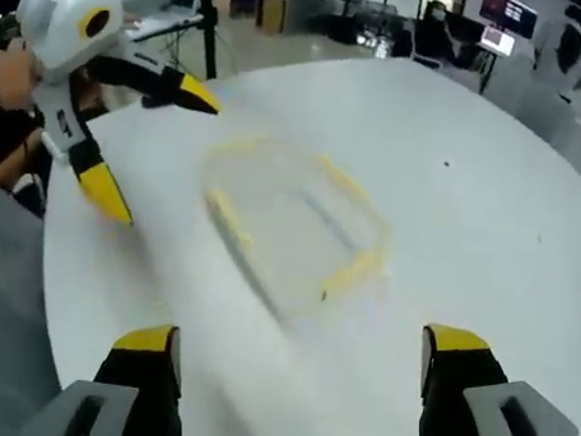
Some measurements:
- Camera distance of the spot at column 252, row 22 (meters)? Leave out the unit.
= 4.455
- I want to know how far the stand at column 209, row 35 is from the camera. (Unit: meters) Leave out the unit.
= 0.670
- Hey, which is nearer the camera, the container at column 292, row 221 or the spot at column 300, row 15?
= container at column 292, row 221
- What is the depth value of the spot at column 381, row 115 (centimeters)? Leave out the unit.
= 48.7
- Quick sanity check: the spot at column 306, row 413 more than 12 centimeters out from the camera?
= Yep
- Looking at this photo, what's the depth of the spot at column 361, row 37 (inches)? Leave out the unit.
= 154.2
